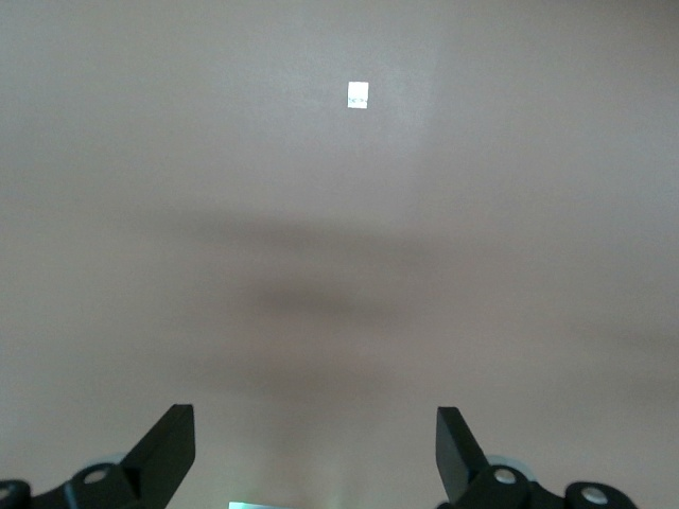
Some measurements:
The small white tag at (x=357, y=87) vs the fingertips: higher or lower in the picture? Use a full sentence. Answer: The small white tag at (x=357, y=87) is higher in the picture.
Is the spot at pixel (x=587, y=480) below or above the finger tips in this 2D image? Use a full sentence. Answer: In the 2D image, the spot at pixel (x=587, y=480) is below the finger tips.
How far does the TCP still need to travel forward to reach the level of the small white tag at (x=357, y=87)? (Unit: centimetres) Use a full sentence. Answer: Projected onto the approach axis, the distance from the fingertips to the small white tag at (x=357, y=87) comes to 36.2 cm.
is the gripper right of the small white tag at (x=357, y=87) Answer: No
